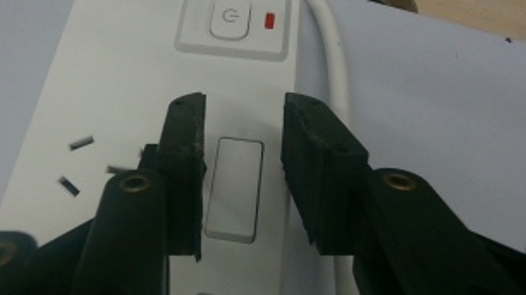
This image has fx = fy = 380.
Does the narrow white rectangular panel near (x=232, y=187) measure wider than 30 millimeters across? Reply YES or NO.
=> NO
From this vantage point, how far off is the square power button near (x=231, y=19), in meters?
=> 0.130 meters
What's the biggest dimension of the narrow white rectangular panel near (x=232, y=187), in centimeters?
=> 2.9 centimeters
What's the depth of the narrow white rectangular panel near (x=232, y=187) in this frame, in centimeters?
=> 10.9 centimeters
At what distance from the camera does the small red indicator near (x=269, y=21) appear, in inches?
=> 5.1 inches
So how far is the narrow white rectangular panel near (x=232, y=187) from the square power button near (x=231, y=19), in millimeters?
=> 58 millimeters
